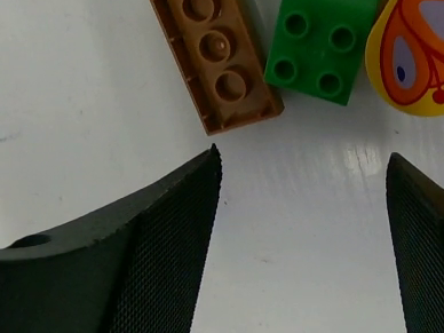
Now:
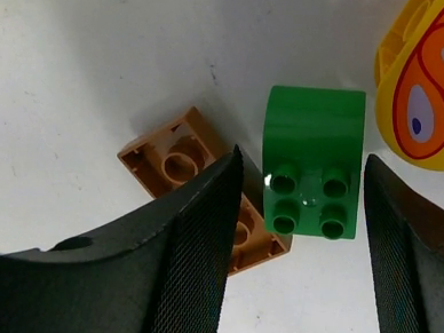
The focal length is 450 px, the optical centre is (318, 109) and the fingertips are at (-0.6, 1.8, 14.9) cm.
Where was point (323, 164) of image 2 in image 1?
[335, 20]
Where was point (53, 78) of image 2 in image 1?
out of view
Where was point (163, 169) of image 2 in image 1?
[181, 5]
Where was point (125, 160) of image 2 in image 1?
out of view
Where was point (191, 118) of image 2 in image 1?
out of view
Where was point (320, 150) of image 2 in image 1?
[336, 11]
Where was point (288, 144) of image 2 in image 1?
[307, 1]
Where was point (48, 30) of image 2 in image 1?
out of view
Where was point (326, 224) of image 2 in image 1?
[325, 76]
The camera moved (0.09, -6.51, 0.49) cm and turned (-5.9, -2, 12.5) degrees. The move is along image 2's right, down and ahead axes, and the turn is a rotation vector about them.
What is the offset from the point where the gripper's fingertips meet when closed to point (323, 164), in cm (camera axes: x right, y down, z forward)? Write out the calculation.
Match in image 1: (335, 20)
Lens distortion: small
With the camera's turn undone = (335, 20) rotated by (5.9, 2, -12.5) degrees = (326, -32)
Parallax in y = -32 − 164 = -196 px
Pixels from centre = -32 − 109 = -141 px
Depth = (focal length × move down − pixels from centre × move ahead) ÷ parallax = (450 × (-6.51) − (-141) × 0.49) ÷ (-196) = (-2929.5 − (-69.09)) ÷ (-196) = -2860.41 ÷ (-196) = 14.6 cm
Right of the camera = (x − centre x) × depth ÷ focal length = (323 − 318) × 14.6 ÷ 450 = 0.2 cm
Down from the camera = (y − centre y) × depth ÷ focal length = (164 − 109) × 14.6 ÷ 450 = 1.8 cm
Offset = (right, down, depth) − fingertips = (0.2, 1.8, 14.6) − (-0.6, 1.8, 14.9) = (0.8, 0.0, -0.3) cm
Would closing now pinch that exact spot? yes
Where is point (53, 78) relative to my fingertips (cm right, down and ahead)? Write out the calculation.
Match in image 1: out of view, so can't triangulate
Depth by eye ≈ 15.7 cm
Right of the camera ≈ -9.4 cm
Down from the camera ≈ -1.1 cm
Offset = (right, down, depth) − fingertips = (-9.4, -1.1, 15.7) − (-0.6, 1.8, 14.9) = (-8.8, -2.9, 0.8) cm
Would closing now pinch that exact spot? no
